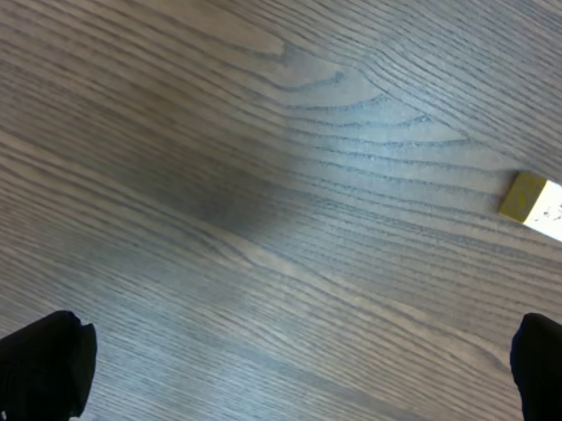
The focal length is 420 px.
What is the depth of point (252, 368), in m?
0.29
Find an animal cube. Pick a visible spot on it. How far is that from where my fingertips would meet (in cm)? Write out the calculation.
Where the fingertips would meet: at (284, 337), depth ≈ 9.5 cm
Animal cube: at (541, 204), depth ≈ 25.0 cm
Ahead = object depth - fingertip depth = 25.0 - 9.5 = 15.5 cm
Right of the fingertips ≈ 15.2 cm
Down from the fingertips ≈ -2.4 cm
Distance = √(ahead² + right² + down²) = √(15.5² + 15.2² + (-2.4)²) = 21.8 cm
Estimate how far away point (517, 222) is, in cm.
28.4
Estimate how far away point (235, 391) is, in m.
0.30
